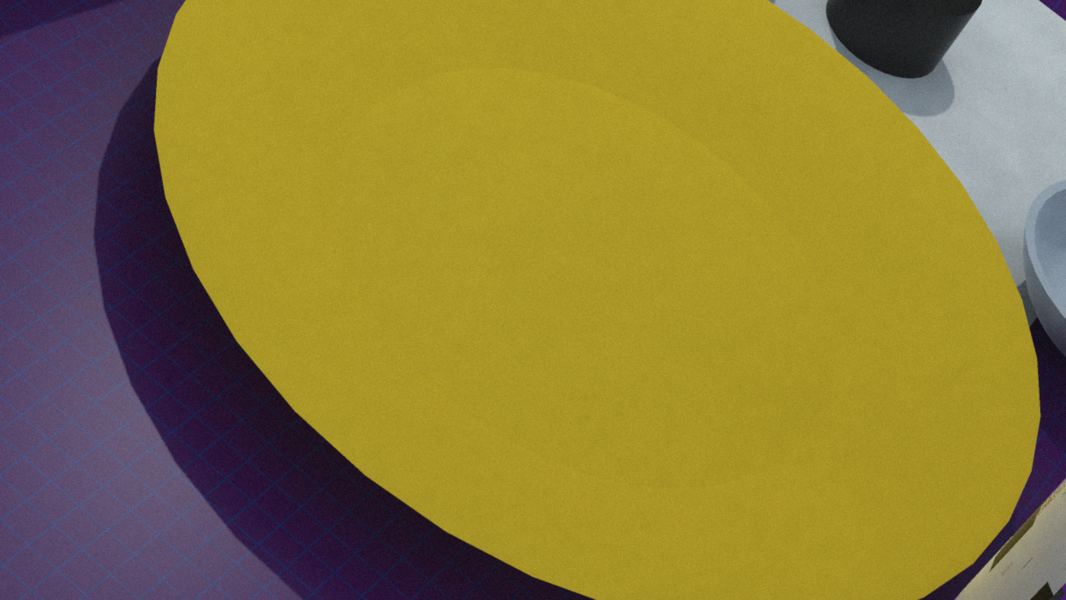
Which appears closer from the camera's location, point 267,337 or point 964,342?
point 267,337

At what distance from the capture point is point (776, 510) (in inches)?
25.30

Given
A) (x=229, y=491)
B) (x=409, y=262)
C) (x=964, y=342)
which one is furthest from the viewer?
(x=964, y=342)

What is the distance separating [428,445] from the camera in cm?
60.2

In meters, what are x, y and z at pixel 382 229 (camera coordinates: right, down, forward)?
(-0.039, -0.018, 0.657)

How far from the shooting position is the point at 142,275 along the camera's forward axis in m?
0.618

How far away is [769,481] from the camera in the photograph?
2.142 feet

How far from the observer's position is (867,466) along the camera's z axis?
0.666m

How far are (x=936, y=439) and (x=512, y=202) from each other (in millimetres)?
132

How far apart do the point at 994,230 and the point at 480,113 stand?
17.5 centimetres

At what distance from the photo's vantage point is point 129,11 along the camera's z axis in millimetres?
679

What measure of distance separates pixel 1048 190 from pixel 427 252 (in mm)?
208

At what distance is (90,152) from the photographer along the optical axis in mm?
638

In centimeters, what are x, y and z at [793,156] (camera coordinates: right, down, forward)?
(7.7, -4.3, 74.1)

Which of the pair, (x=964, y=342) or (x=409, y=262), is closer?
(x=409, y=262)

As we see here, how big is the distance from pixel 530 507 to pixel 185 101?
136mm

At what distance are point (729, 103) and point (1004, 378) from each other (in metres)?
0.119

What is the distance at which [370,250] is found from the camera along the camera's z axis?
0.650 m

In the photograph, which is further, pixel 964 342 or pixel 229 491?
pixel 964 342

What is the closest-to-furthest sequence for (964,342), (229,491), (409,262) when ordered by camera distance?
1. (229,491)
2. (409,262)
3. (964,342)

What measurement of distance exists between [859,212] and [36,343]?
0.259m

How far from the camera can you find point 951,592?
2.172 feet

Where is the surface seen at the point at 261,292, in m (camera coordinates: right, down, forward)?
(-0.066, -0.002, 0.606)
